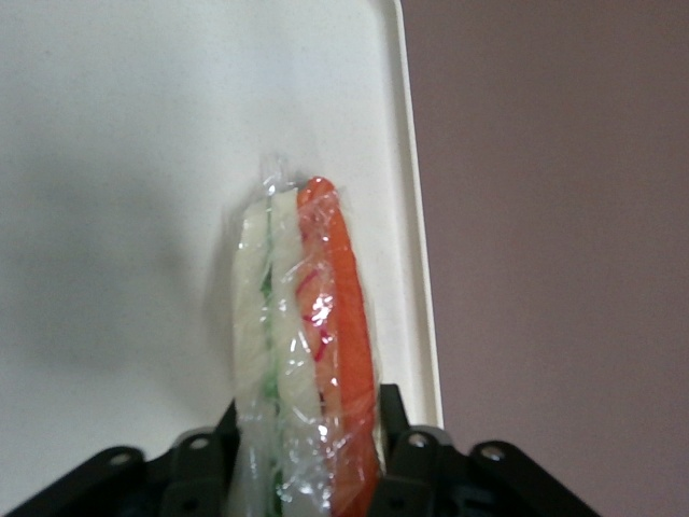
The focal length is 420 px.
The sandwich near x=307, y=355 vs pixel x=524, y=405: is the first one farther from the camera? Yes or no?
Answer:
no
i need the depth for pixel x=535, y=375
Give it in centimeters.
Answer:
~24.9 cm
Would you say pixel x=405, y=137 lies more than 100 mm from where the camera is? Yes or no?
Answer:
yes
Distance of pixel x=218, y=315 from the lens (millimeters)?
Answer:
~189 mm
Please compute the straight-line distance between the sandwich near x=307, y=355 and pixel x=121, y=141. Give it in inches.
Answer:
~4.9 in
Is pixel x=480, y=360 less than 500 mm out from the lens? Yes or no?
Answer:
yes
